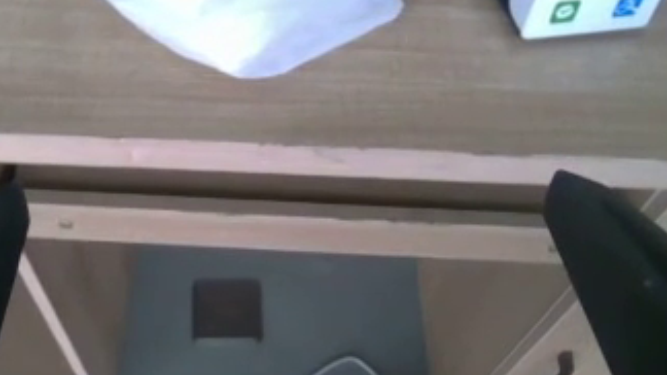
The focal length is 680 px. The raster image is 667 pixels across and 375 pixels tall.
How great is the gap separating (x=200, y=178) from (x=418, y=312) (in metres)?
0.717

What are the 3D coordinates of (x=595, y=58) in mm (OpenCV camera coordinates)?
(171, -84, 493)

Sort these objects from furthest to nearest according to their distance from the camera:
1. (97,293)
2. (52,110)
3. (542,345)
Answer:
(97,293) → (542,345) → (52,110)

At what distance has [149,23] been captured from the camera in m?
0.405

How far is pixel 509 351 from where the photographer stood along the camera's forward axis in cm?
76.1

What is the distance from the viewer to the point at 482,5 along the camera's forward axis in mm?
513

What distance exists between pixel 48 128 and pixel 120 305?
0.645 meters

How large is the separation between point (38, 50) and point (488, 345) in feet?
1.996

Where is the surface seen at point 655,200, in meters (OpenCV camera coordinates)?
(0.222, 0.011, 0.521)

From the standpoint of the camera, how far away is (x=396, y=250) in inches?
21.35

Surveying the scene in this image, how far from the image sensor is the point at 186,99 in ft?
1.387

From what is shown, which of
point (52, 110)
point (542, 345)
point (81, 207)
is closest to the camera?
point (52, 110)

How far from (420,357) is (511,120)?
2.319 ft

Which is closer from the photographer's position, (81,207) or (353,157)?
(353,157)

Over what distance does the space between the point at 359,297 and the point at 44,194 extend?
0.722 m

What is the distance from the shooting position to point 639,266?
10.9 cm

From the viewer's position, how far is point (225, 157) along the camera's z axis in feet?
1.361

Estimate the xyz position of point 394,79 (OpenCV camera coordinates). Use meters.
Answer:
(0.037, -0.069, 0.458)

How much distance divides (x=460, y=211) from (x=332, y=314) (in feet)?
2.044

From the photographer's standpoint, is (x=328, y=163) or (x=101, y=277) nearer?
(x=328, y=163)

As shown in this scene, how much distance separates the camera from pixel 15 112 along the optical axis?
39.8cm

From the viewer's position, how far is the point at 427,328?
108.6 cm

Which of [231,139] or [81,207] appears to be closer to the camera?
[231,139]
